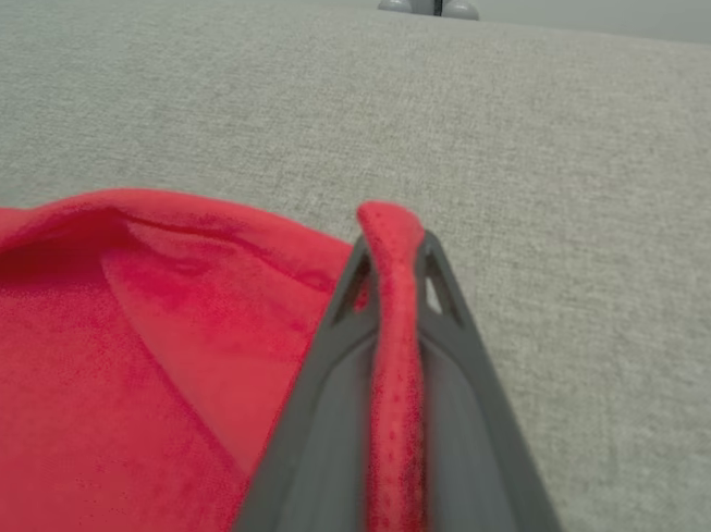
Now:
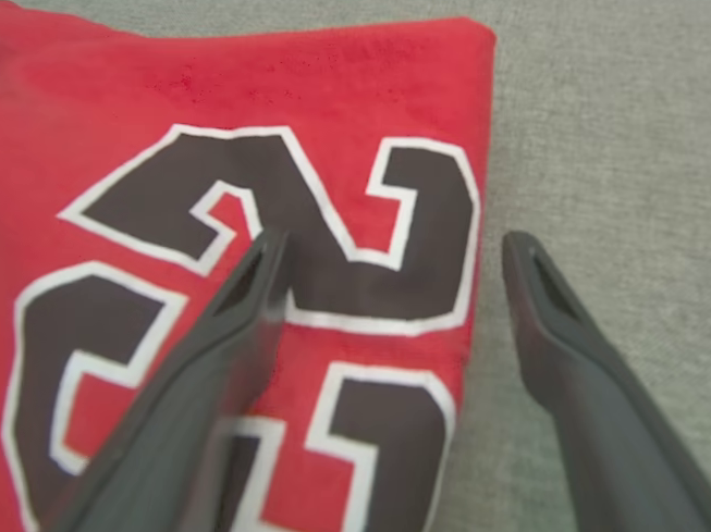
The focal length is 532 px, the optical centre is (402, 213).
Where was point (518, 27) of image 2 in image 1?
[319, 215]
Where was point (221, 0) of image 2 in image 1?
[22, 156]
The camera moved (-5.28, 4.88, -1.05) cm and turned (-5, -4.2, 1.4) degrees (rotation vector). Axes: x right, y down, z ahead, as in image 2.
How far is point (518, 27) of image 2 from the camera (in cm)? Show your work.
Match in image 1: (319, 215)
Lens distortion: small
Corrected for the turn = (319, 215) rotated by (5, 4.2, -1.4) degrees = (358, 170)
Parallax in x = 358 - 518 = -160 px
Pixels from centre = 358 - 402 = -44 px
Depth = (focal length × move right - pixels from centre × move ahead) / parallax = (532 × (-5.28) - (-44) × (-1.05)) / (-160) = (-2808.96 - 46.2) / (-160) = -2855.16 / (-160) = 17.8 cm
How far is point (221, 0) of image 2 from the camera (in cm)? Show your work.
Match in image 1: (22, 156)
Lens distortion: small
Corrected for the turn = (22, 156) rotated by (5, 4.2, -1.4) degrees = (72, 121)
Parallax in x = 72 - 221 = -149 px
Pixels from centre = 72 - 402 = -330 px
Depth = (focal length × move right - pixels from centre × move ahead) / parallax = (532 × (-5.28) - (-330) × (-1.05)) / (-149) = (-2808.96 - 346.5) / (-149) = -3155.46 / (-149) = 21.2 cm
